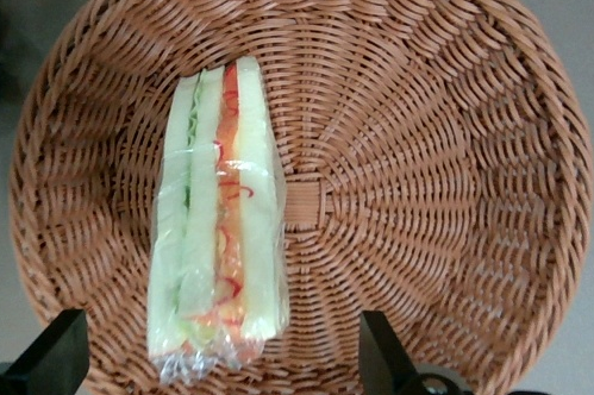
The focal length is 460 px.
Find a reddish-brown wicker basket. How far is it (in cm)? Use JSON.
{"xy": [436, 151], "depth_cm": 26.5}
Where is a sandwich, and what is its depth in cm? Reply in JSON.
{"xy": [217, 223], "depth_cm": 18.6}
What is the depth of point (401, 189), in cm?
26.6
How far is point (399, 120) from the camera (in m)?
0.26
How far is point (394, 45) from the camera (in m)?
0.26
